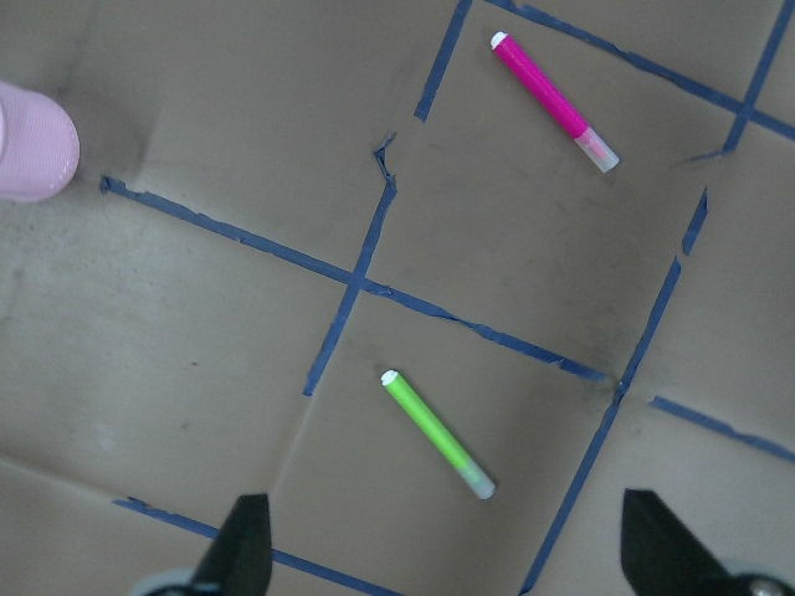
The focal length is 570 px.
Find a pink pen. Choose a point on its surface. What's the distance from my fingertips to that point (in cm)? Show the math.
Where the fingertips would meet: at (443, 510), depth ≈ 16.0 cm
Pink pen: at (506, 49), depth ≈ 42.9 cm
Ahead = object depth - fingertip depth = 42.9 - 16.0 = 26.9 cm
Right of the fingertips ≈ 6.5 cm
Down from the fingertips ≈ -24.4 cm
Distance = √(ahead² + right² + down²) = √(26.9² + 6.5² + (-24.4)²) = 36.9 cm
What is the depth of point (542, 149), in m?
0.451
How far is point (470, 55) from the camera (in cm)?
44.0
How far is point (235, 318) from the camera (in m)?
0.455
